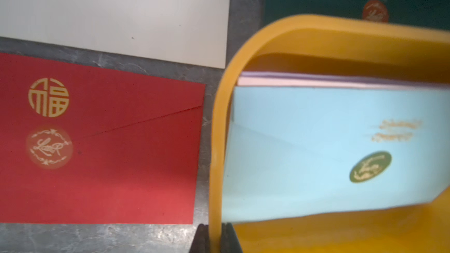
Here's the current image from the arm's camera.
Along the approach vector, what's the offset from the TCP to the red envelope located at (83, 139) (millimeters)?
50 mm
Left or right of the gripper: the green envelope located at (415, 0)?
right
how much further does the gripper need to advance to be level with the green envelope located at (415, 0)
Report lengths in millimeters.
146 mm
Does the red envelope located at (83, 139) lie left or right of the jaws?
left
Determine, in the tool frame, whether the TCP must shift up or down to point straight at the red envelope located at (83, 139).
up
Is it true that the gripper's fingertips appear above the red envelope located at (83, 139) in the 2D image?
no
